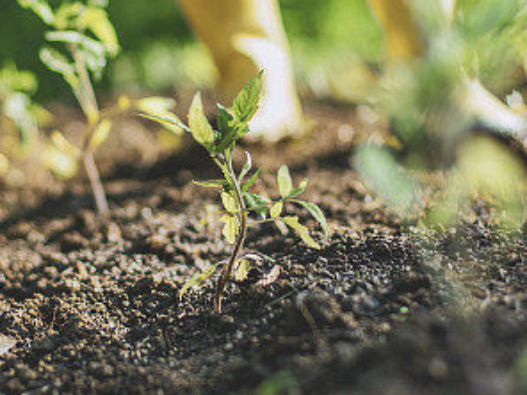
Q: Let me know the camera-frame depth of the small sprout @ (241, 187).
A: Estimated at 95.8 cm.
